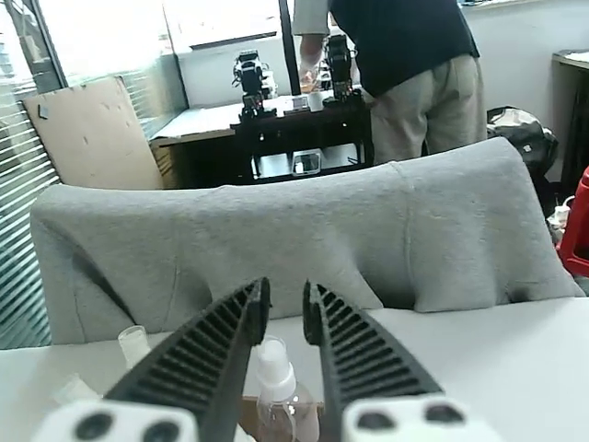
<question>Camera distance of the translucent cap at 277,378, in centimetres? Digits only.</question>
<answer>25.7</answer>
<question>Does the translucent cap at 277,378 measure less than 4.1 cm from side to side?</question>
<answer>Yep.</answer>
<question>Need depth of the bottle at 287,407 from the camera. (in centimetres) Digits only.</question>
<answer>26.6</answer>
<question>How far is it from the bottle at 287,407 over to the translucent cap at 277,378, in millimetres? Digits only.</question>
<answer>25</answer>
